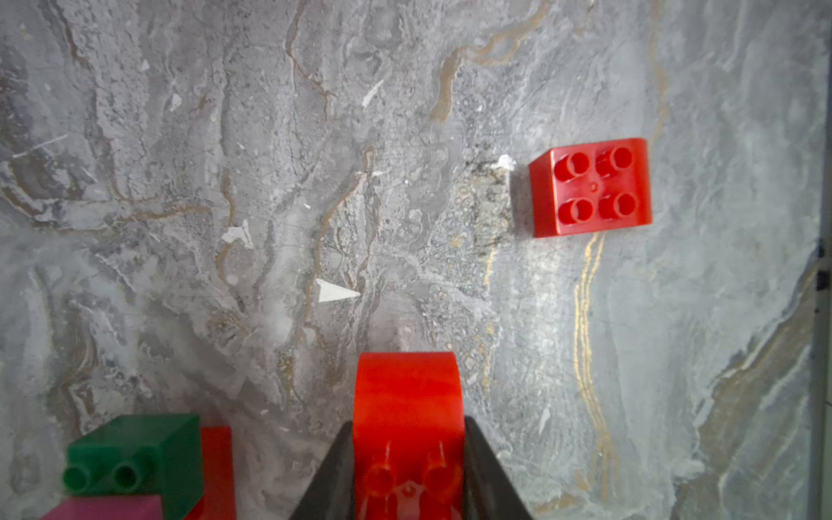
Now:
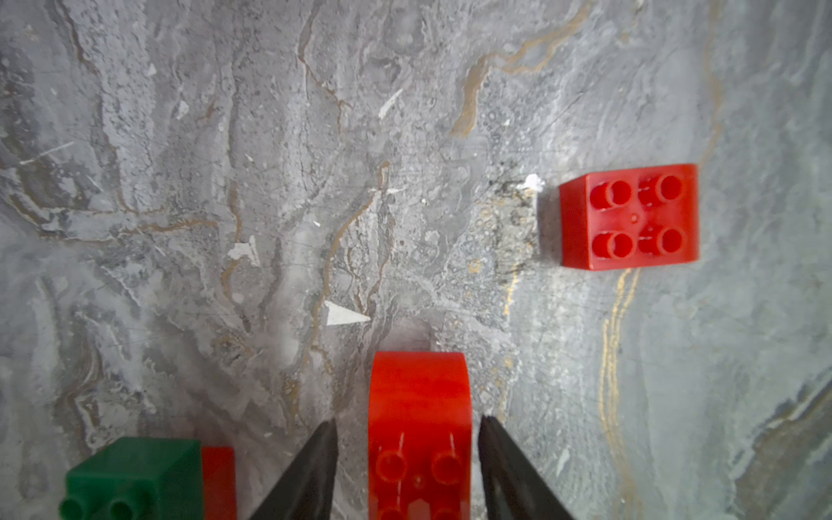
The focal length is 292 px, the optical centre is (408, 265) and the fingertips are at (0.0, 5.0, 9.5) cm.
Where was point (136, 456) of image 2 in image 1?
[137, 428]
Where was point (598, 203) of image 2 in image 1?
[562, 174]
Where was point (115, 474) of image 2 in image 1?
[118, 443]
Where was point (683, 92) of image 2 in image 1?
[632, 79]
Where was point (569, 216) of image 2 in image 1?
[538, 190]
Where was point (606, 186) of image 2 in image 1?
[567, 159]
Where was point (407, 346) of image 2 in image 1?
[396, 320]
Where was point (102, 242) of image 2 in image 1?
[96, 231]
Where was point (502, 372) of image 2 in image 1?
[485, 338]
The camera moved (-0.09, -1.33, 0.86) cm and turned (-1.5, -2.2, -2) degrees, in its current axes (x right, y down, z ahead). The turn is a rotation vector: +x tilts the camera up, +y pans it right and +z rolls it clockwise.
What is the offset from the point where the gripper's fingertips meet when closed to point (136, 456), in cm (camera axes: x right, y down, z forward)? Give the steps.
Match in image 1: (137, 428)
Lens distortion: small
Corrected for the turn = (137, 428) rotated by (1.5, 2.2, 2) degrees = (155, 404)
Parallax in y = 404 − 456 = -52 px
Pixels from centre = 404 − 265 = 139 px
Depth = (focal length × move down − pixels from centre × move ahead) ÷ parallax = (292 × (-1.33) − 139 × 0.86) ÷ (-52) = (-388.36 − 119.54) ÷ (-52) = -507.9 ÷ (-52) = 9.8 cm
Right of the camera ≈ -9.1 cm
Down from the camera ≈ 6.0 cm
From the fingertips = (right, down, depth) − fingertips = (-9.1, 6.0, 9.8) − (0.0, 5.0, 9.5) = (-9.1, 1.0, 0.3) cm
Is that point where the fingertips would close? no
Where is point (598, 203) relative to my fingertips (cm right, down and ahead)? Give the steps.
Match in image 1: (562, 174)
Lens distortion: small, but non-square pixels can throw off triangulation
Estimated depth ≈ 10.0 cm
Right of the camera = (x − centre x) × depth ÷ focal length = (598 − 408) × 10.0 ÷ 292 = 6.5 cm
Down from the camera = (y − centre y) × depth ÷ focal length = (203 − 265) × 10.0 ÷ 292 = -2.1 cm
From the fingertips = (right, down, depth) − fingertips = (6.5, -2.1, 10.0) − (0.0, 5.0, 9.5) = (6.5, -7.1, 0.5) cm
Is that point where the fingertips would close? no
